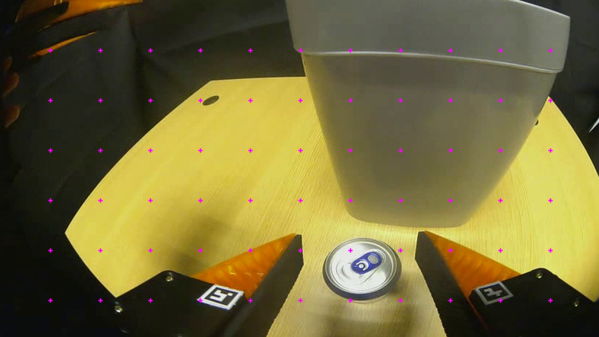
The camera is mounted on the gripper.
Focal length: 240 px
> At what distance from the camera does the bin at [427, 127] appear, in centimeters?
13
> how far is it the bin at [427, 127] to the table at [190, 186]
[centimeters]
40
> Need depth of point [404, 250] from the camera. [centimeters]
24
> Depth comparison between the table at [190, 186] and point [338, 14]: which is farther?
table at [190, 186]
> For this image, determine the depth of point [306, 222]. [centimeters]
30
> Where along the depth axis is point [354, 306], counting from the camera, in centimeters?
21
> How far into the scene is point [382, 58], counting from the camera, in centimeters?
11
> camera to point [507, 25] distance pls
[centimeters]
6
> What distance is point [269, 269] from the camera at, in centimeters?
11
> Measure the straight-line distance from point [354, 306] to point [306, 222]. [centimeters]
14
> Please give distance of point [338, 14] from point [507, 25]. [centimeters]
9
